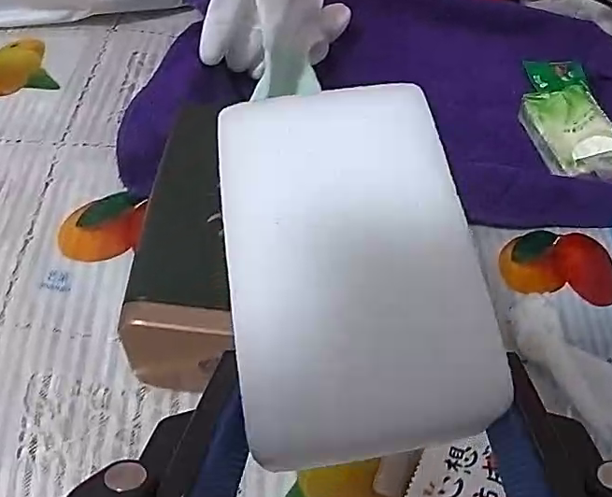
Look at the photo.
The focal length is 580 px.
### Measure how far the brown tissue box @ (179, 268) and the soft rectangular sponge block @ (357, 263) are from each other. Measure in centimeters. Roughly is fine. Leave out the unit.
13

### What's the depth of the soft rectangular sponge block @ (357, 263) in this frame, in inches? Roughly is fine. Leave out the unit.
4

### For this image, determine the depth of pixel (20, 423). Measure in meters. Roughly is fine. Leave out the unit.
0.23

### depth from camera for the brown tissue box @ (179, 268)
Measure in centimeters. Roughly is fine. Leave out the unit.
22

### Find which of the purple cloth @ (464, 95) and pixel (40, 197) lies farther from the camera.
purple cloth @ (464, 95)

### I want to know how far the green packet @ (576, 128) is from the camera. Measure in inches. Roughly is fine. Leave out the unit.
14

